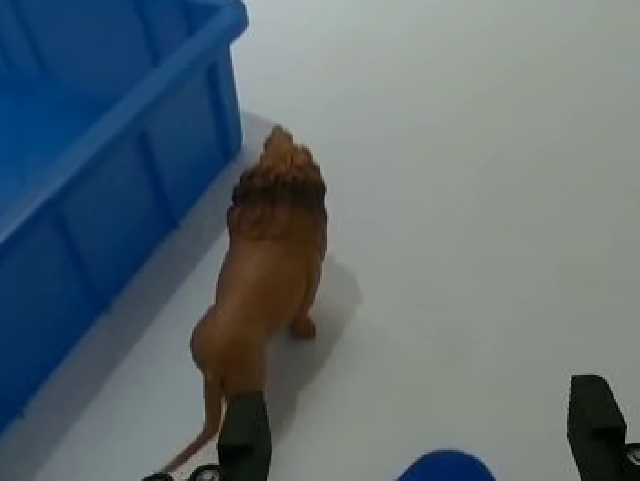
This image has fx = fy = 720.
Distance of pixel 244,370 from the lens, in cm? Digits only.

21.6

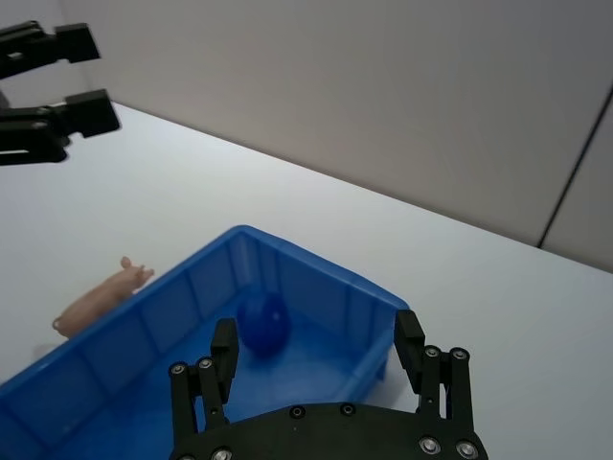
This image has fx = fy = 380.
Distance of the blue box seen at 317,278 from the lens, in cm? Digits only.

31.3

